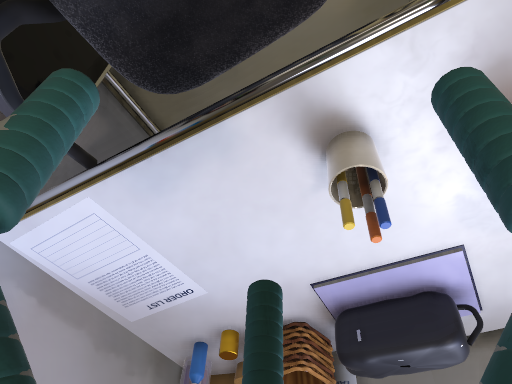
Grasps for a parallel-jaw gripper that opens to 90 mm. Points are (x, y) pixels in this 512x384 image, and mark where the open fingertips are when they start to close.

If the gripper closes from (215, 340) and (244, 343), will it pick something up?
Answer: Yes

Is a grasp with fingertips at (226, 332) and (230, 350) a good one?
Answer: Yes

